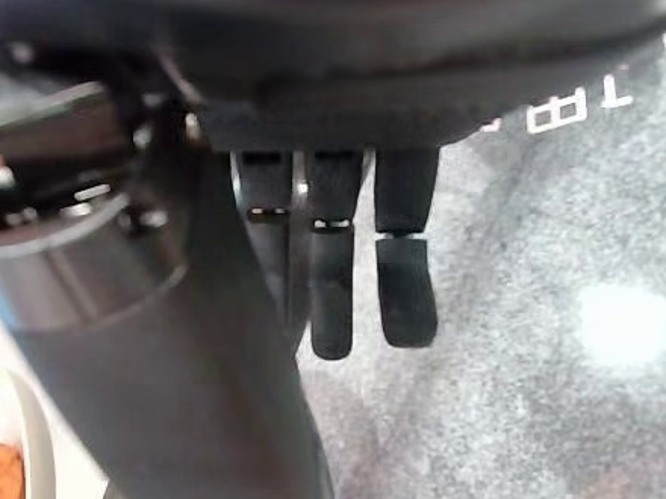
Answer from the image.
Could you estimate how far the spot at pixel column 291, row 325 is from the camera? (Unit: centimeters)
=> 15.5
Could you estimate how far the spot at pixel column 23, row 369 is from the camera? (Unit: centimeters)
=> 26.8
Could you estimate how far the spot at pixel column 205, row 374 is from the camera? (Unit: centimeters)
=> 6.1
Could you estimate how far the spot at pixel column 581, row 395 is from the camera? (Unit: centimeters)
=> 42.0
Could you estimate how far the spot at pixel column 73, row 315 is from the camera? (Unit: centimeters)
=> 4.9
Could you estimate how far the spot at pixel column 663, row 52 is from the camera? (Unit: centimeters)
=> 44.3
